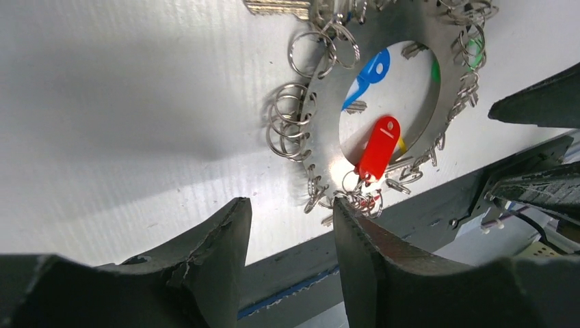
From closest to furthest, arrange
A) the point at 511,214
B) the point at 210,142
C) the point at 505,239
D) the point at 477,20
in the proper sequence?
the point at 210,142, the point at 477,20, the point at 511,214, the point at 505,239

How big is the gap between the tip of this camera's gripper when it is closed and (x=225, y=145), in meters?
0.047

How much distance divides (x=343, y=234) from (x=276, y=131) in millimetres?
71

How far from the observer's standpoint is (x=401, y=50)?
0.610 feet

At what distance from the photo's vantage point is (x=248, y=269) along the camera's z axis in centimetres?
22.1

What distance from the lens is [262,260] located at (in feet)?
0.733

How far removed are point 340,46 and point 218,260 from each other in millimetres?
123

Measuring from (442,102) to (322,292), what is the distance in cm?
20.7

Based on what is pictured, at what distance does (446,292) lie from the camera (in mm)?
45

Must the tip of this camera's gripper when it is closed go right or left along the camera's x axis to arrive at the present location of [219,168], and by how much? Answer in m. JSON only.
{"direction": "left", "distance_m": 0.039}

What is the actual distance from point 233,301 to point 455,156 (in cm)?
26.4

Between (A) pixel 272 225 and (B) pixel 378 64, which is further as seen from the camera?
(A) pixel 272 225

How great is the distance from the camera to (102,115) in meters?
0.121

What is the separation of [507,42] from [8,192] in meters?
0.334

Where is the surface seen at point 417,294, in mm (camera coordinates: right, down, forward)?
(20, 21, 49)

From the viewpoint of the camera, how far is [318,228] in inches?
9.35

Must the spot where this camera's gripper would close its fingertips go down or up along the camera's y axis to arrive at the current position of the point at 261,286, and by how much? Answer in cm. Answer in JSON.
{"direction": "down", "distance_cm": 7.8}

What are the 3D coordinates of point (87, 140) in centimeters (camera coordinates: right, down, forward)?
(-8.6, -1.1, 12.3)

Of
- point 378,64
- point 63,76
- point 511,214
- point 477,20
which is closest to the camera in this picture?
point 63,76

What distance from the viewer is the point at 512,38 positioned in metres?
0.241

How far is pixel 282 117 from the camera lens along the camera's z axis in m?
0.164

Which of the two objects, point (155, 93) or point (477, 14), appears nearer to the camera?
point (155, 93)

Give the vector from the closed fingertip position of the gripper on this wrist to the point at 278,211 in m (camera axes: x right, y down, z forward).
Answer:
(-0.009, 0.012, 0.054)

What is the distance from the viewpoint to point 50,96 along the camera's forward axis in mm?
109

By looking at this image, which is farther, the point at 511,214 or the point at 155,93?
the point at 511,214

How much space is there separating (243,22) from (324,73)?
4.9cm

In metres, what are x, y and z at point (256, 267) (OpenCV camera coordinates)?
(-0.028, 0.076, 0.224)
